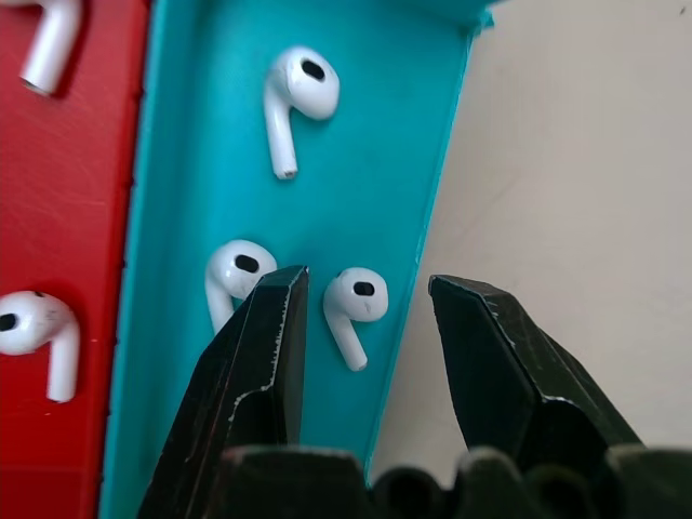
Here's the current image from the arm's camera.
The camera depth at the surface at (77,38) is 9.7 cm.
In camera coordinates, the surface at (333,170) has a depth of 11.8 cm.
The surface at (18,50) has a depth from the camera of 9.6 cm.
The surface at (187,135) is at a depth of 10.0 cm.
